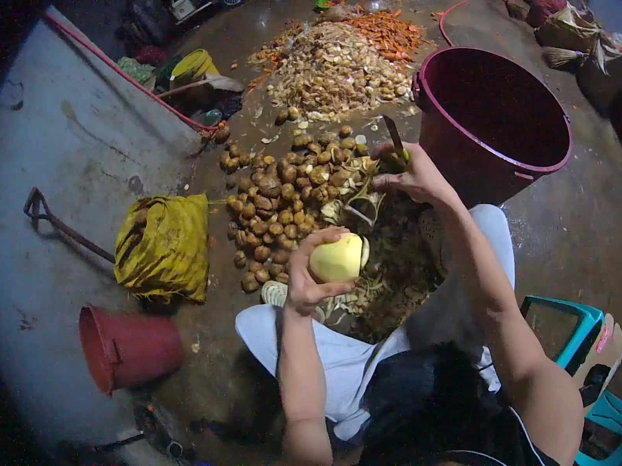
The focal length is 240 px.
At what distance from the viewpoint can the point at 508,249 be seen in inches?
13.63

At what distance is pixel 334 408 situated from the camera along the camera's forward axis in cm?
40.1

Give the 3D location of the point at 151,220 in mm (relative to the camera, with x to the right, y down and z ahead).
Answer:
(-640, -46, 796)

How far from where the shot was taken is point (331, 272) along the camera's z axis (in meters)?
0.32

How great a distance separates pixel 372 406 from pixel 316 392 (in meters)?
0.14

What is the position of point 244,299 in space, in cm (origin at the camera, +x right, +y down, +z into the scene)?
(-31.0, 30.1, 103.4)

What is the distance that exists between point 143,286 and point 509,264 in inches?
47.70

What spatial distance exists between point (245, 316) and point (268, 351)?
8.7 cm

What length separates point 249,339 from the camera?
0.44 m

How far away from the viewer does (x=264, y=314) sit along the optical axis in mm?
466

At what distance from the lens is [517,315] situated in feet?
0.76

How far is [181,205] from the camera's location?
3.170ft

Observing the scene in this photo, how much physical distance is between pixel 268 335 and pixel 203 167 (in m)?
1.17

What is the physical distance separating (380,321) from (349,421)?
0.47m

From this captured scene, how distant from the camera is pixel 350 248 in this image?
313 mm

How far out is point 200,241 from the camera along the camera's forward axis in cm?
98.5

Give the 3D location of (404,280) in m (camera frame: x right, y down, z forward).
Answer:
(0.337, 0.175, 0.810)
